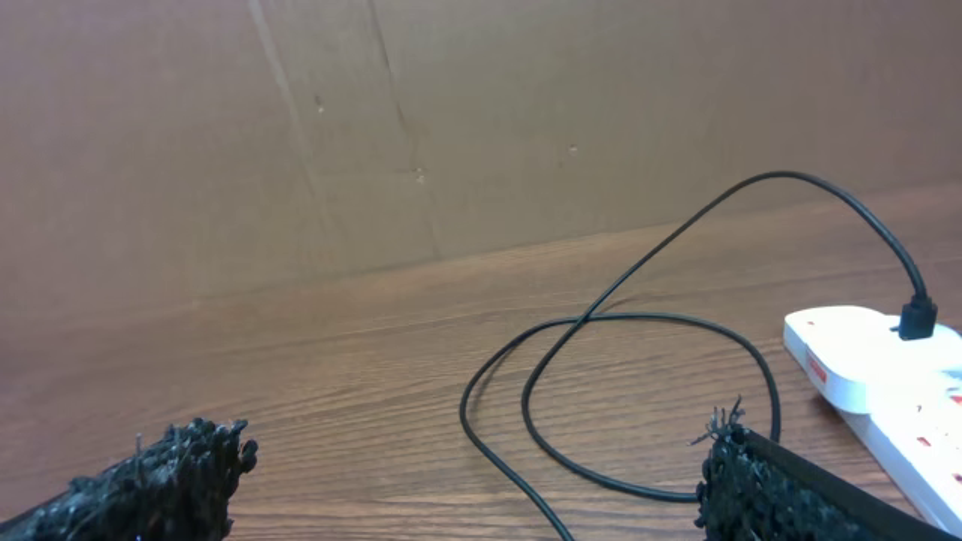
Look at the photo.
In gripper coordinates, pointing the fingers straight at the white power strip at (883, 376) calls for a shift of 8.4 inches right and 3.4 inches down.
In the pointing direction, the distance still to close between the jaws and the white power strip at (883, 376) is 5.4 inches.
